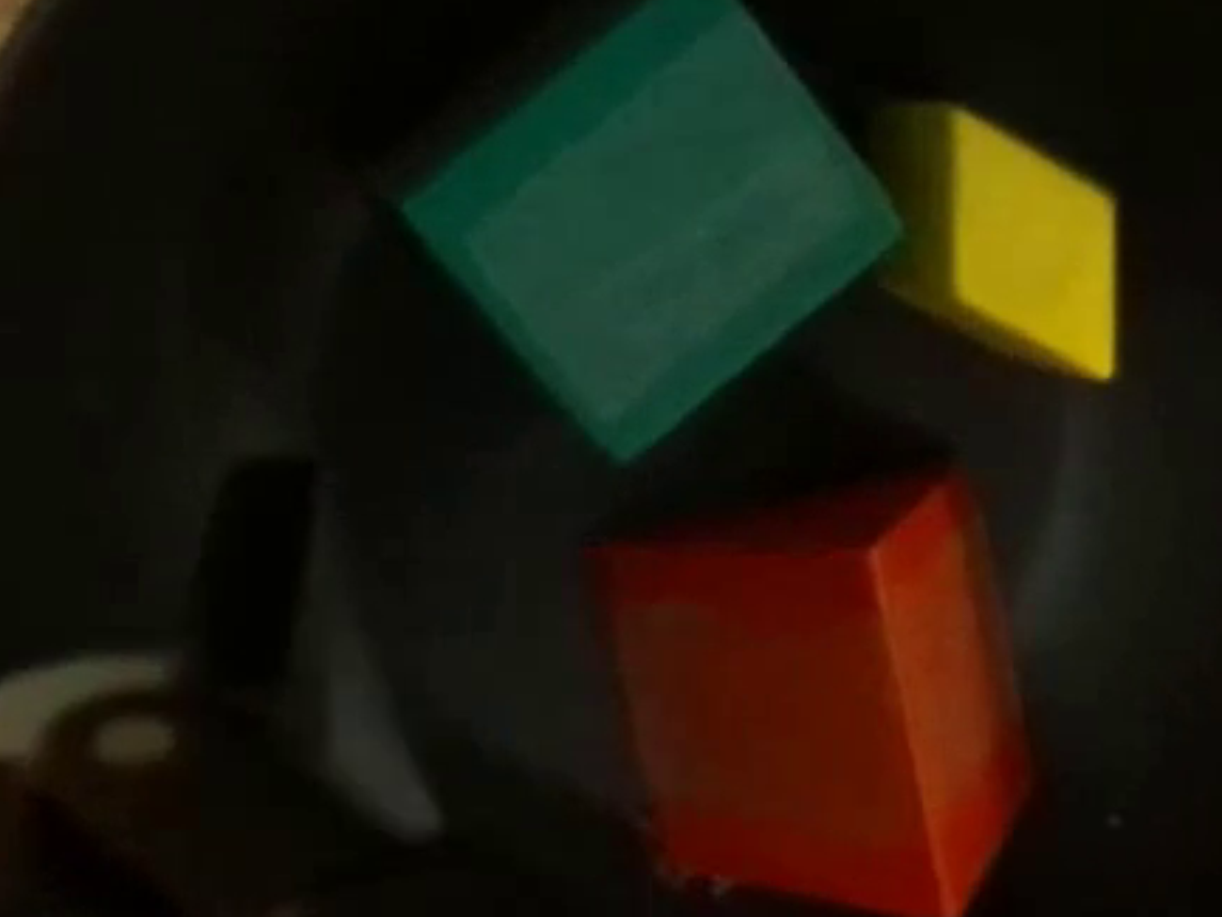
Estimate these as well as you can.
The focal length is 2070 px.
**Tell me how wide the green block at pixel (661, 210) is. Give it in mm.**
Best guess: 39 mm.

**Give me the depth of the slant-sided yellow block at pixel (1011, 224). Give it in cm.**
Depth: 22.0 cm.

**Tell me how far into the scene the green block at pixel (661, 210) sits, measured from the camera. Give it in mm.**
Roughly 208 mm.

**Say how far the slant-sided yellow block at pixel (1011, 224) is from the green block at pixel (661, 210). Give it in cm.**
Roughly 4.0 cm in a straight line.

